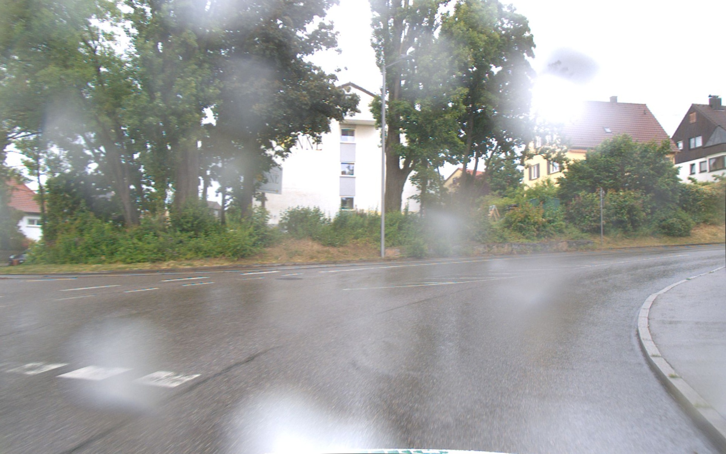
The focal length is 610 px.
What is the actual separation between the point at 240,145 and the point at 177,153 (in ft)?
13.3

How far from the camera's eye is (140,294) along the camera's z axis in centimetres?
1300

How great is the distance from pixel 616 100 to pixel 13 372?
63696 millimetres

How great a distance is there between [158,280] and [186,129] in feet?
23.3

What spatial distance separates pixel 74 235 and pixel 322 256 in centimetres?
1083

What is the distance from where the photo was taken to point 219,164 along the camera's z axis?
1211 inches

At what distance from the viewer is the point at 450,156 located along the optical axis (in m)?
33.2

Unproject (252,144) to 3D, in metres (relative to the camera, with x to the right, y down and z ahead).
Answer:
(-5.10, -3.28, 26.68)

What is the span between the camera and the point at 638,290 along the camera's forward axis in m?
13.9

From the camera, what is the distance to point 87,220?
29.3 metres

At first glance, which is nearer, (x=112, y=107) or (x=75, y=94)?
(x=75, y=94)

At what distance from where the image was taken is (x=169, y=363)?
6527 millimetres

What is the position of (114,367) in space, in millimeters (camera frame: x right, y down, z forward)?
(-2596, 1409, 6239)

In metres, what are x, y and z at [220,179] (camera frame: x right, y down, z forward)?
(-7.58, -2.14, 31.15)

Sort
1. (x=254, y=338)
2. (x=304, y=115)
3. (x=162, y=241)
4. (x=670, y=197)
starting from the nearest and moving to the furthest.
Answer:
(x=254, y=338) < (x=162, y=241) < (x=304, y=115) < (x=670, y=197)

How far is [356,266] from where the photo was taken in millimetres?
22439

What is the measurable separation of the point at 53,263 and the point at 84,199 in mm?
9150

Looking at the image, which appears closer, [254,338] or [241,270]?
[254,338]

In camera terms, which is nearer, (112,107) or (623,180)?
(112,107)

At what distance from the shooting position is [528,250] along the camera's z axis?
30699 mm

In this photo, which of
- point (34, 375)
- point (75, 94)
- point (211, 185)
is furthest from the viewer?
point (211, 185)

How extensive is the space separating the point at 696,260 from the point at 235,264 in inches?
633

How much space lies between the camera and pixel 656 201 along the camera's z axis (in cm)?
3635
